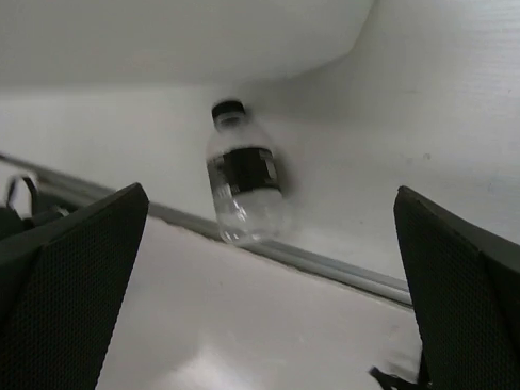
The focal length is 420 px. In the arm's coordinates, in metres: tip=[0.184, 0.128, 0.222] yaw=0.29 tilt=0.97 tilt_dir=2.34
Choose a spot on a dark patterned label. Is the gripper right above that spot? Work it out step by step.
Dark patterned label: pixel (245, 169)
Spot straight below the gripper: (429, 154)
Offset right in the picture: about -0.140 m
Offset up in the picture: about -0.018 m
Picture right, in the arm's axes = (cos(yaw), sin(yaw)) = (cos(0.29), sin(0.29)) = (0.958, 0.286)
Picture up, in the arm's axes = (-sin(yaw), cos(yaw)) = (-0.286, 0.958)
Move = offset right * picture right + offset up * picture up = -0.140 * (0.958, 0.286) + (-0.018) * (-0.286, 0.958) = (-0.129, -0.057) m
Target = tip + move = (0.184, 0.128) + (-0.129, -0.057) = (0.055, 0.071) m
Length of the move = sqrt((-0.129)^2 + (-0.057)^2) = 0.141 m
Lined up (within 0.02 m)? 0.141 >= 0.02, so no
